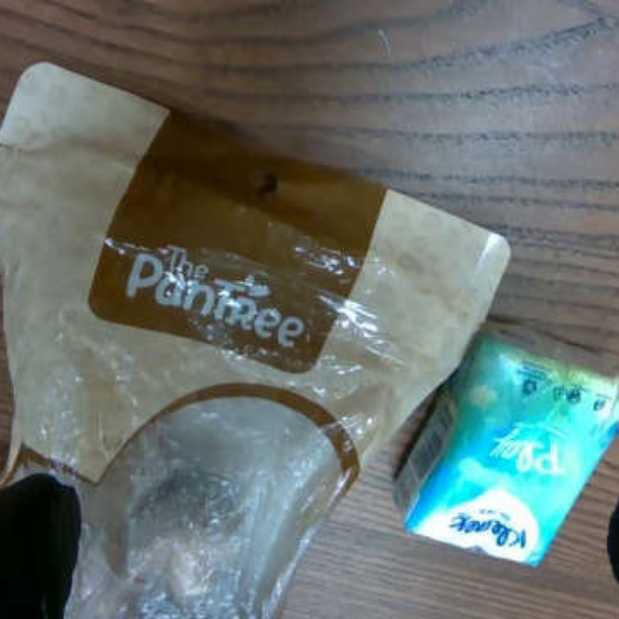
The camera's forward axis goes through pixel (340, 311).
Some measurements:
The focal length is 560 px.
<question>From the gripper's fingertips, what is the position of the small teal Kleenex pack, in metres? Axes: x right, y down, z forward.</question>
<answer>0.061, -0.007, 0.075</answer>
